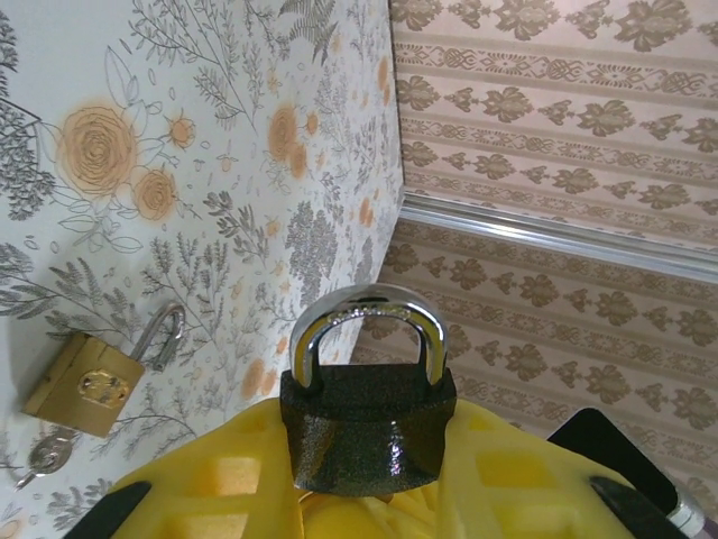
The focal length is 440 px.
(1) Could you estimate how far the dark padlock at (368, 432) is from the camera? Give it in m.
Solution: About 0.08 metres
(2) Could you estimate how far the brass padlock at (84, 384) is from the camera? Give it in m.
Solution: About 0.20 metres
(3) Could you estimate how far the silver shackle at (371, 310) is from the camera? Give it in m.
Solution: About 0.08 metres
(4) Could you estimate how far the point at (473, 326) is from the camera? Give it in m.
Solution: About 0.81 metres
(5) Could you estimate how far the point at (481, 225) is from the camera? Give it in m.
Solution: About 0.88 metres
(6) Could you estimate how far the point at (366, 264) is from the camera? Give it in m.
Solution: About 0.71 metres
